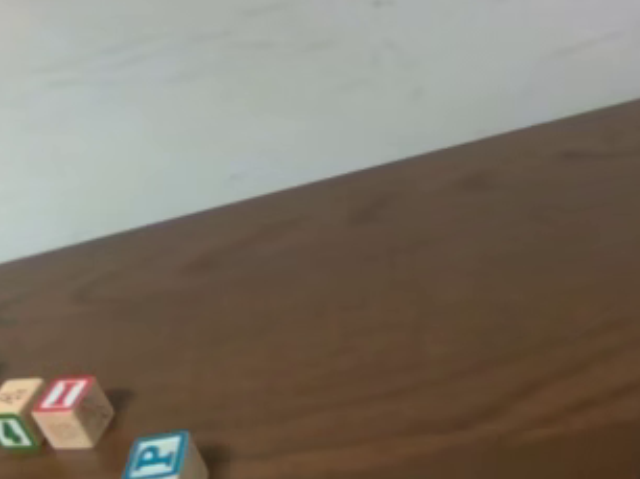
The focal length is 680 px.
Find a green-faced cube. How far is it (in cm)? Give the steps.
Pixel: (7, 415)
Endpoints: (12, 379), (12, 448)
Size in pixels = 448 − 379 = 69 px
Physical size ≈ 4.1 cm
Depth = focal length × physical size ÷ size in pixels = 680 × 4.1 ÷ 69 = 40.4 cm
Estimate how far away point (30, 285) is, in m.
0.614
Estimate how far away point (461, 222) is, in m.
0.492
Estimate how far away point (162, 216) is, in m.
0.670
